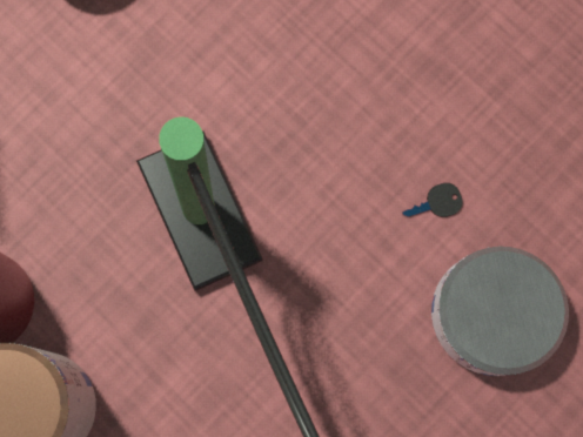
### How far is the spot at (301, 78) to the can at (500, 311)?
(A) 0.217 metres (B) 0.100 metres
A

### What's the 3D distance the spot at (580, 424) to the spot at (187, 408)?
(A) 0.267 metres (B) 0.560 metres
A

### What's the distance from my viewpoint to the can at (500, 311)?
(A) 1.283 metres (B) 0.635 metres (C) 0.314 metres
B

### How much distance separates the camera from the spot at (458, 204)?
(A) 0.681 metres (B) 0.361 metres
A

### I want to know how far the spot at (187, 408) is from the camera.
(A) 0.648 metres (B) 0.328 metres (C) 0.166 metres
A

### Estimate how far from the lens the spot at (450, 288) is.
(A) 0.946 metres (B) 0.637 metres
B

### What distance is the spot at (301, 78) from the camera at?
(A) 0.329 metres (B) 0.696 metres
B

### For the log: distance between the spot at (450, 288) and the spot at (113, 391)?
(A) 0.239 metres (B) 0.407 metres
A

